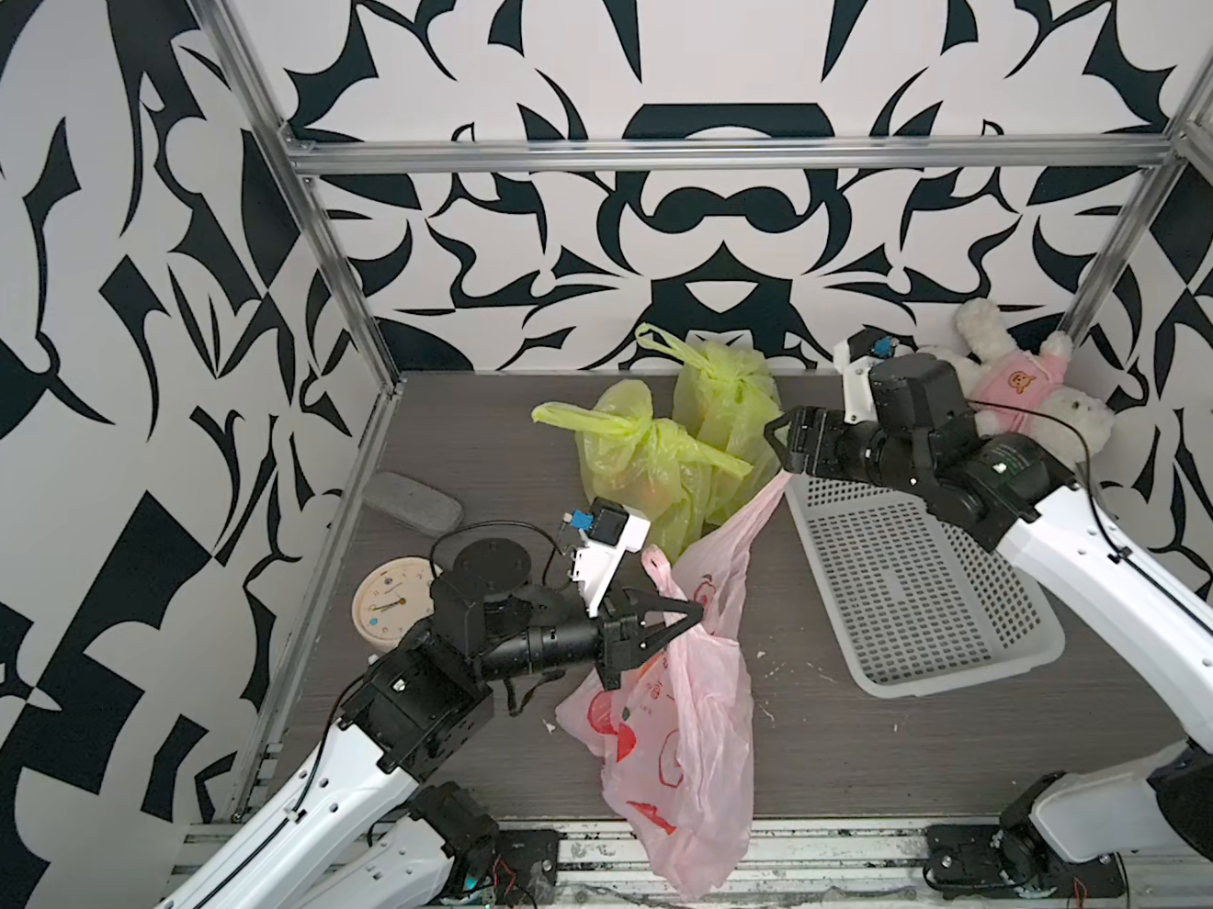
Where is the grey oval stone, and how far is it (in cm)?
(432, 512), 100.8 cm
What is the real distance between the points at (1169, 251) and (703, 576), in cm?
80.2
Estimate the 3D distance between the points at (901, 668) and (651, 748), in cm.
35.7
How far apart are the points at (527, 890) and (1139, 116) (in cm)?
120.7
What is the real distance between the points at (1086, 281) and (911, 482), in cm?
76.2
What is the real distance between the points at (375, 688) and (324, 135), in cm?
78.6
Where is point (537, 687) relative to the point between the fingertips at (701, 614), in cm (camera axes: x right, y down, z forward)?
-14.5, 6.0, -1.7
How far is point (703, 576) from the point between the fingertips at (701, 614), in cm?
18.4
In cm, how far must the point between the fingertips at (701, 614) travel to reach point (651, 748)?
18.7
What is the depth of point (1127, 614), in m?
0.456
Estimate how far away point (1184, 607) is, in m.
0.451
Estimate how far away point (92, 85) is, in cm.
69.5
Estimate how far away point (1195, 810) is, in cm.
45.0
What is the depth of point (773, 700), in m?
0.873
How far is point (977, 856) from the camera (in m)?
0.756
